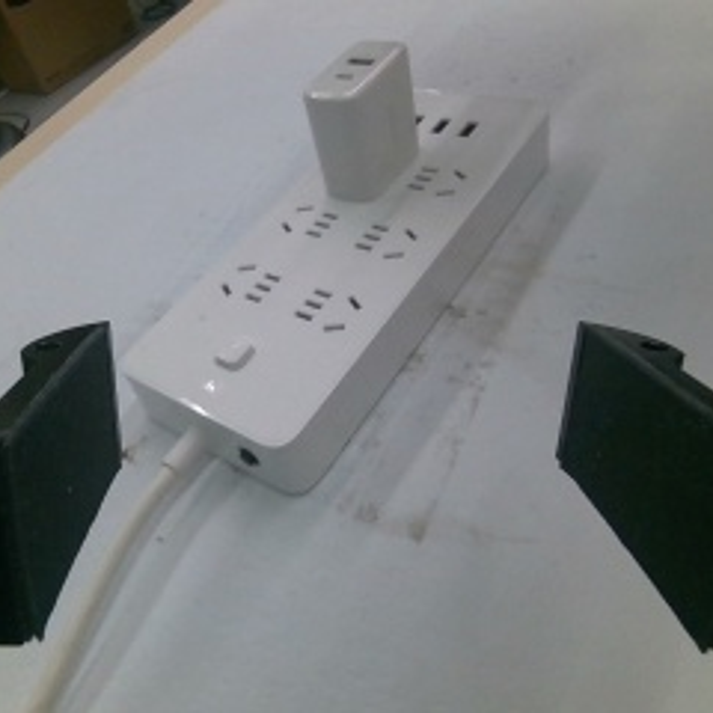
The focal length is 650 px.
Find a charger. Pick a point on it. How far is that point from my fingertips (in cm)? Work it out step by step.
Where the fingertips would meet: pixel (337, 399), depth ≈ 11.4 cm
Charger: pixel (363, 120), depth ≈ 25.7 cm
Ahead = object depth - fingertip depth = 25.7 - 11.4 = 14.3 cm
Right of the fingertips ≈ 2.3 cm
Down from the fingertips ≈ -10.2 cm
Straight-line distance = √(ahead² + right² + down²) = √(14.3² + 2.3² + (-10.2)²) = 17.7 cm
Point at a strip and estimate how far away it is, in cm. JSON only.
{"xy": [322, 313], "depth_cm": 24.2}
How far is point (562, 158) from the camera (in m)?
0.314
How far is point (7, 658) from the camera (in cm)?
21.2
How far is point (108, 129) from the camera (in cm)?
47.0
